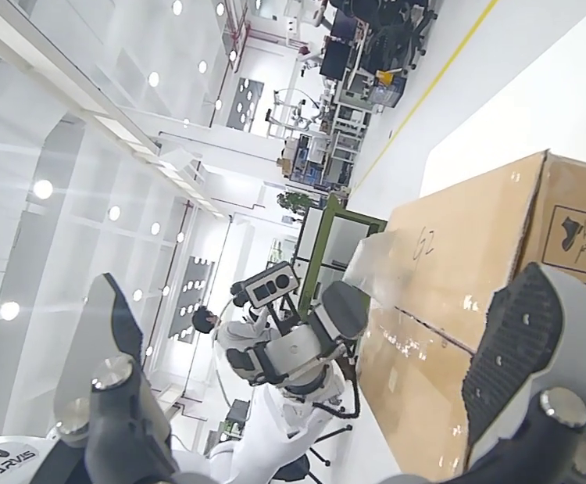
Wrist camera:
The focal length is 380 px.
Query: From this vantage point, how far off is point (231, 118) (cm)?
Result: Roughly 687 centimeters from the viewpoint.
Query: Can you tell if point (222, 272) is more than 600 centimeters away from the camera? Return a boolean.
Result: True
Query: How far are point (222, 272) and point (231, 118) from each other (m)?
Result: About 2.83 meters.
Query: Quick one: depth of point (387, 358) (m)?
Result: It's roughly 0.38 meters from the lens.
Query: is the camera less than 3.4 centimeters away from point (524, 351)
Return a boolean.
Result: False
